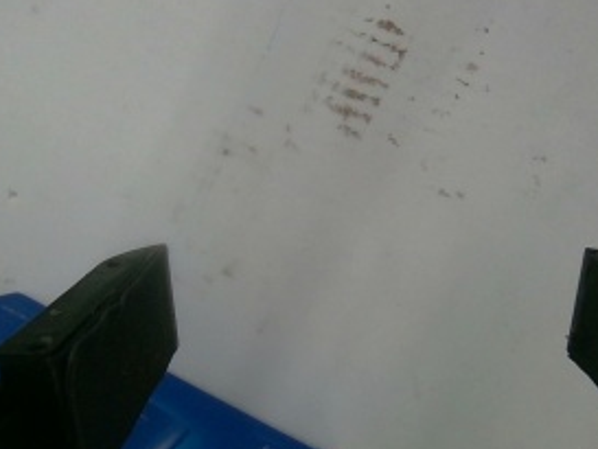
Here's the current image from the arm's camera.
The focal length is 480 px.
Compute the depth of the point at (152, 82) in camera coordinates. Give it in metres.
=> 0.308 meters
camera to the point at (228, 198) distance pls
Give it in metres.
=> 0.304 meters
The point at (152, 82) to the point at (355, 202), how far in metres?
=> 0.149 meters
How distant is the point at (529, 189) from the point at (564, 3) in metres?
=> 0.109 meters
